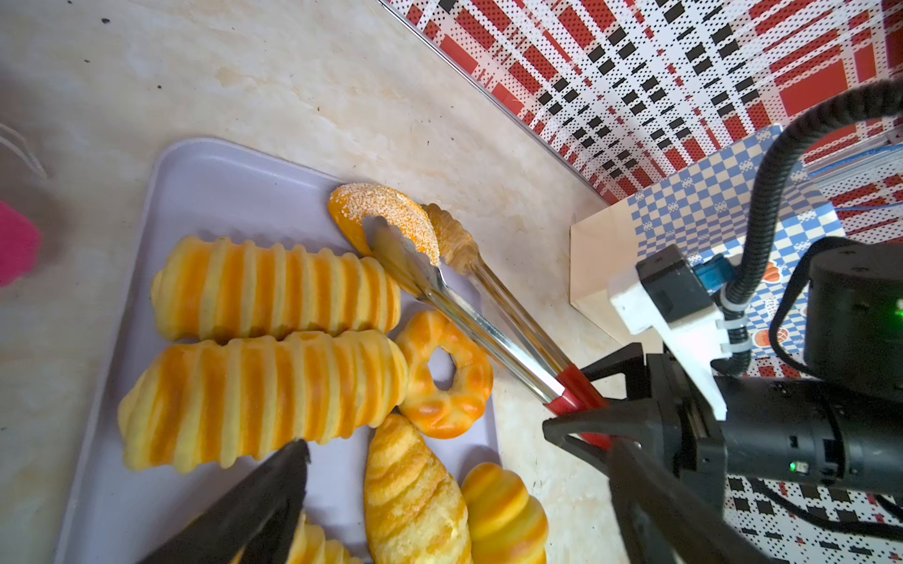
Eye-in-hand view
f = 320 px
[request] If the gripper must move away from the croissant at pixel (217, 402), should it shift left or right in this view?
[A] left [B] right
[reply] [B]
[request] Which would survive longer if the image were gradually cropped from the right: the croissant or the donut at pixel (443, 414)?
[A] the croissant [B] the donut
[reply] [A]
